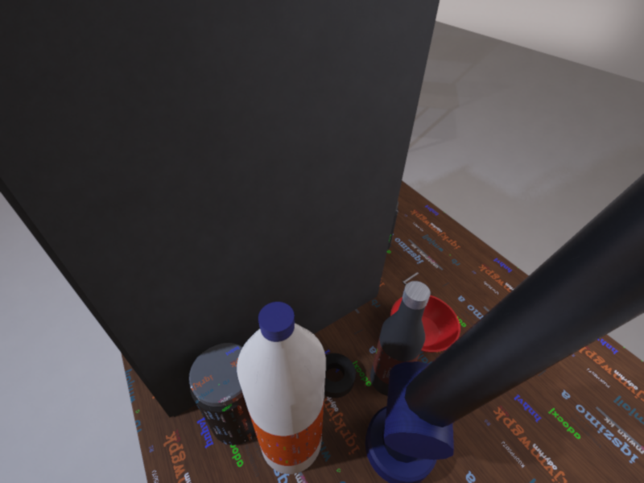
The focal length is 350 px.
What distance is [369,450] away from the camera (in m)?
0.473

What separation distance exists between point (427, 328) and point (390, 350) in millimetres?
200

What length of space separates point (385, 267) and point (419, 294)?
34.2cm

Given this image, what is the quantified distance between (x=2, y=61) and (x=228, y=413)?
0.386 metres

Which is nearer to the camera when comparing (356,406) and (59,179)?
(59,179)

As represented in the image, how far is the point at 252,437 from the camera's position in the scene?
502 mm

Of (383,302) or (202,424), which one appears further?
(383,302)

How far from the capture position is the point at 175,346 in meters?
0.435

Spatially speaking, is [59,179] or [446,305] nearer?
[59,179]

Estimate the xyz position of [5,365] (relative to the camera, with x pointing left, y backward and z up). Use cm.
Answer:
(114.0, -125.7, -44.5)

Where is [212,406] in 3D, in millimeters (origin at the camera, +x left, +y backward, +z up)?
(130, -413, -196)

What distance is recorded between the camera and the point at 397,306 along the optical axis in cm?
64.9

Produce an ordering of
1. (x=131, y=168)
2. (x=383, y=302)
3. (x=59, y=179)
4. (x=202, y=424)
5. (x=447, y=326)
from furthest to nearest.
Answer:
1. (x=383, y=302)
2. (x=447, y=326)
3. (x=202, y=424)
4. (x=131, y=168)
5. (x=59, y=179)

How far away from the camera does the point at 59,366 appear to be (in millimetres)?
1257

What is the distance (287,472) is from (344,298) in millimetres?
272

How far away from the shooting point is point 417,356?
0.482m

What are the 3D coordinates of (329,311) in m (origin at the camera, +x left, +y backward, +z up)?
(-0.014, -0.620, -0.125)

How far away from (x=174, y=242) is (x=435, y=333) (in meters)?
0.488

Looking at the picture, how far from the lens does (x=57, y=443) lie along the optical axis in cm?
107.9

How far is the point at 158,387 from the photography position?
46.3 cm

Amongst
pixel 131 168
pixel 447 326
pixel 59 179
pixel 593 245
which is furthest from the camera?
pixel 447 326

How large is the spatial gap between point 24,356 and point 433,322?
1470 millimetres

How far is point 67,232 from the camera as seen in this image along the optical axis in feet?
0.914
